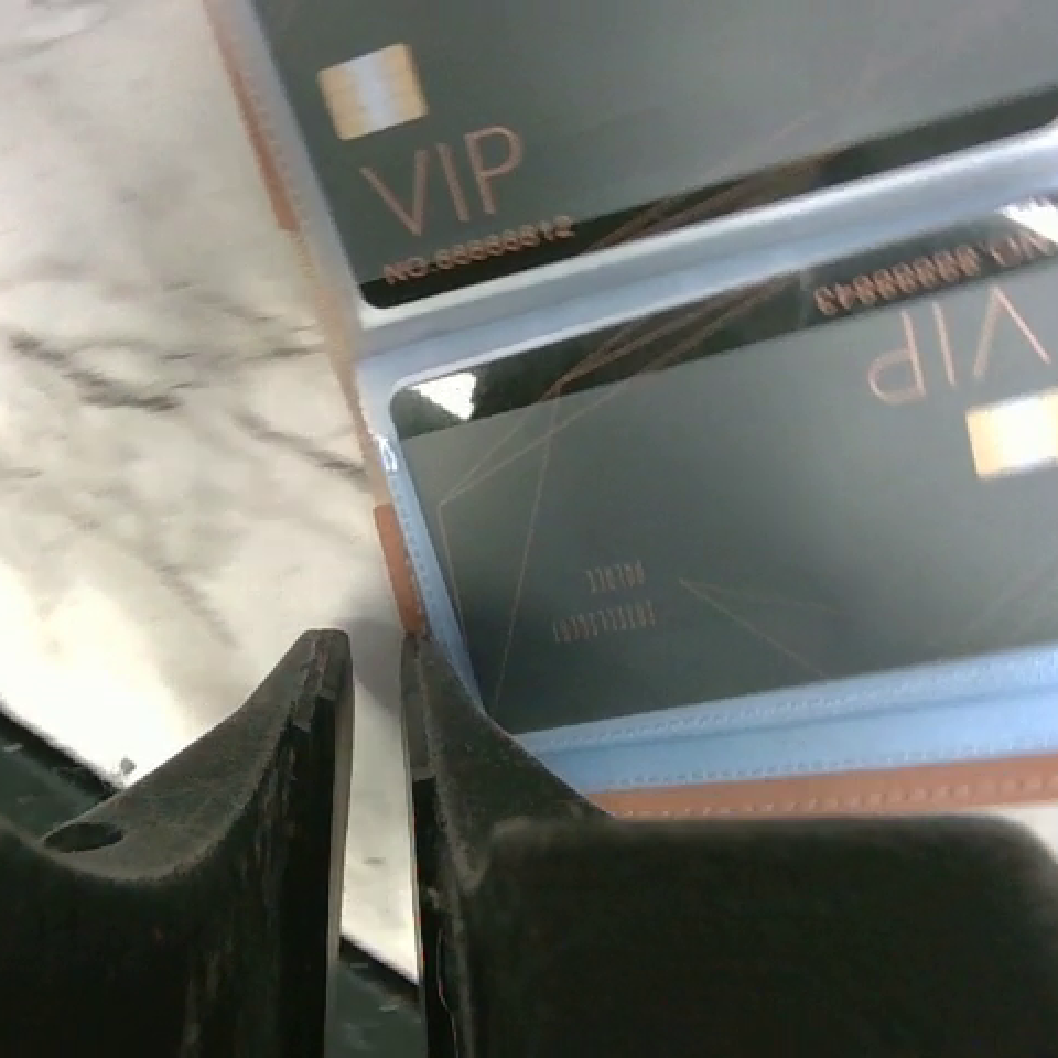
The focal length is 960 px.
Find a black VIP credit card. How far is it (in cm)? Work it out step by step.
Position in the image: (776, 490)
Opposite edges: (732, 292), (824, 681)
Size in pixels = √((824 − 732)² + (681 − 292)²) = 400 px
True size ≈ 5.3 cm
Distance = focal length × true size ÷ size in pixels = 960 × 5.3 ÷ 400 = 12.7 cm
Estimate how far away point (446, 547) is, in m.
0.135
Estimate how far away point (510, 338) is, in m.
0.124
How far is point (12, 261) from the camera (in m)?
0.153
